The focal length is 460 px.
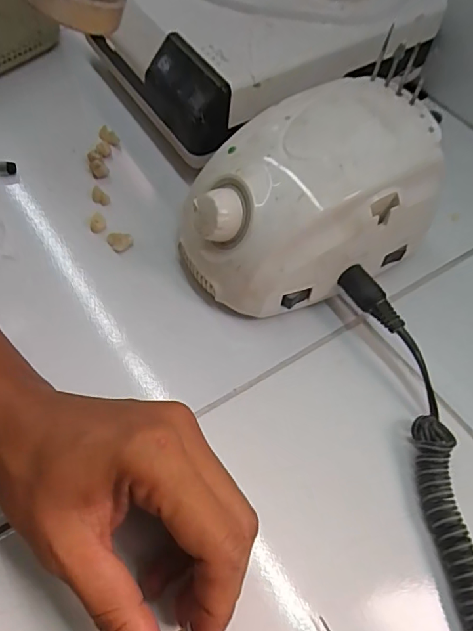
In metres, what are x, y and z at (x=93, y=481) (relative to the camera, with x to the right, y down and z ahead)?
(-0.058, 0.068, 0.169)

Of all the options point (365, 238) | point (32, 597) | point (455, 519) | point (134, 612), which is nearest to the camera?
point (134, 612)

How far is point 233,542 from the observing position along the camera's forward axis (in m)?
0.164

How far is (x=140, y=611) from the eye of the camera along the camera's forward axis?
0.537 feet

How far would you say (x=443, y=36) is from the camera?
43.9 cm

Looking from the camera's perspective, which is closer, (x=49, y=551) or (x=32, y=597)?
(x=49, y=551)

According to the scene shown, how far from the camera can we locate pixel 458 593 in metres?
0.226

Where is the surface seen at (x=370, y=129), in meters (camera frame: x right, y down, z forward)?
(0.066, -0.095, 0.292)

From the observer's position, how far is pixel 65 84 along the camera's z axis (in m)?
0.456

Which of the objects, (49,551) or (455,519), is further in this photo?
(455,519)

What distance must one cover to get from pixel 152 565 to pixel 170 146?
299mm

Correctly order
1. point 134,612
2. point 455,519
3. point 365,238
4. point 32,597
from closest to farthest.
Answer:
point 134,612 < point 32,597 < point 455,519 < point 365,238

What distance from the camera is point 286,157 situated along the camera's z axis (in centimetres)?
28.2

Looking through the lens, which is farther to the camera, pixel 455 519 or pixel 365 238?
pixel 365 238

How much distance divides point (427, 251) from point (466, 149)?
0.357 ft

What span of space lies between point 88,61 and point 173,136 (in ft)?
0.554

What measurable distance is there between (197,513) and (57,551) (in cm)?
6.1

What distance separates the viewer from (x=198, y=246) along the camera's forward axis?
302 mm

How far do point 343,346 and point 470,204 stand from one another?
0.518 ft

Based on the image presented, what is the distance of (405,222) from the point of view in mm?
307

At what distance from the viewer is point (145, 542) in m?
0.222

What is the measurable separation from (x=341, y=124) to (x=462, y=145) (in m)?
0.170

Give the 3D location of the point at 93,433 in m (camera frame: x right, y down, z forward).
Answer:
(-0.061, 0.050, 0.179)
